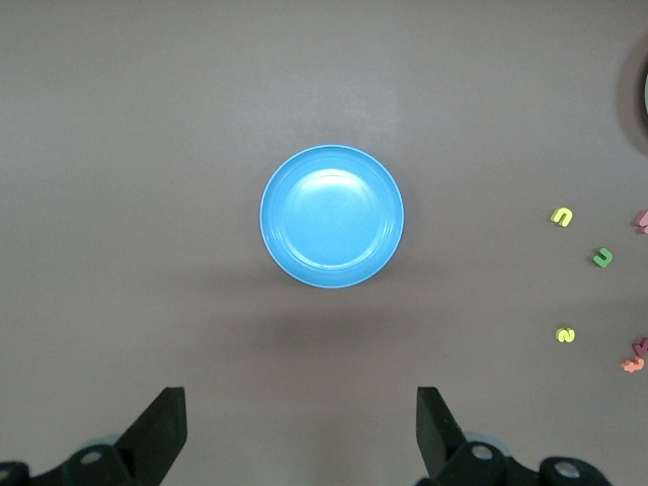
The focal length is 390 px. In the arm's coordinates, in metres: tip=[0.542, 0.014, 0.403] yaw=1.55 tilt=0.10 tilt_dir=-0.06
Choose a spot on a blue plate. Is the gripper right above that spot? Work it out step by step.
Blue plate: pixel (331, 203)
Spot straight below the gripper: (321, 238)
Offset right in the picture: about 0.015 m
Offset up in the picture: about 0.049 m
Picture right, in the arm's axes = (cos(yaw), sin(yaw)) = (cos(1.55), sin(1.55)) = (0.021, 1.000)
Picture up, in the arm's axes = (-sin(yaw), cos(yaw)) = (-1.000, 0.021)
Move = offset right * picture right + offset up * picture up = 0.015 * (0.021, 1.000) + 0.049 * (-1.000, 0.021) = (-0.049, 0.016) m
Target = tip + move = (0.542, 0.014) + (-0.049, 0.016) = (0.493, 0.030) m
Length of the move = sqrt((-0.049)^2 + 0.016^2) = 0.052 m
Lined up (within 0.02 m)? 0.052 >= 0.02, so no
